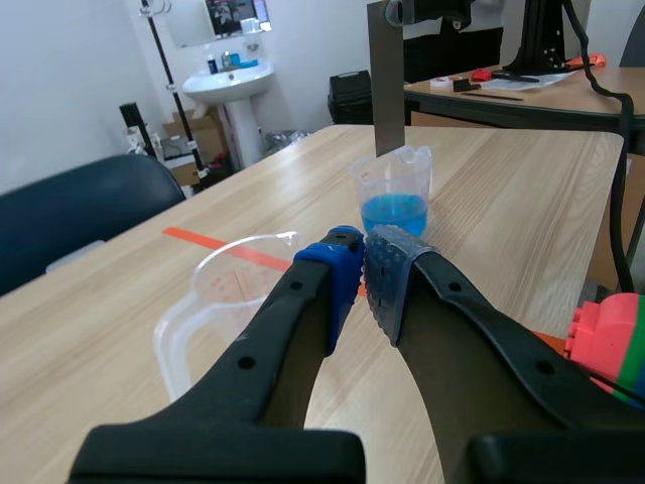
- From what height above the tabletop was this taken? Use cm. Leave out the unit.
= 24.6
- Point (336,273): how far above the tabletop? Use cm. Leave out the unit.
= 18.8
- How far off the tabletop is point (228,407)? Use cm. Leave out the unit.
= 19.8
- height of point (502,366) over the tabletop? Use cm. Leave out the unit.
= 19.2
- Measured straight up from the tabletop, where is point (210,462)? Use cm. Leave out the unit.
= 20.7
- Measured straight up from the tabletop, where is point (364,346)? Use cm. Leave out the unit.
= 0.0
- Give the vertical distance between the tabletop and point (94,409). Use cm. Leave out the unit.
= 0.0
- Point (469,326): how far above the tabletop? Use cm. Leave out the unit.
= 19.1
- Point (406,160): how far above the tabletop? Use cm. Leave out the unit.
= 7.6
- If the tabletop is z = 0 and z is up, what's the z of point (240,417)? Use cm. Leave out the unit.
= 19.8
